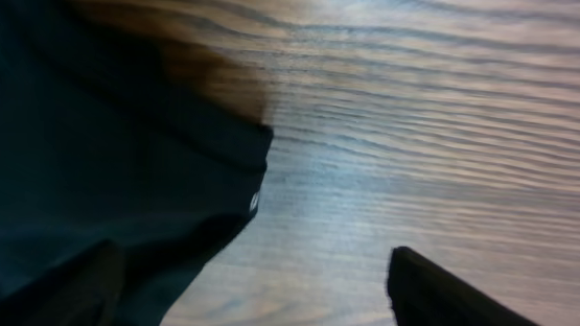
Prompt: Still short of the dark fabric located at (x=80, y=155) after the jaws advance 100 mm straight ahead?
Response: no

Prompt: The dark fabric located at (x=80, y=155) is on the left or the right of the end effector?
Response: left

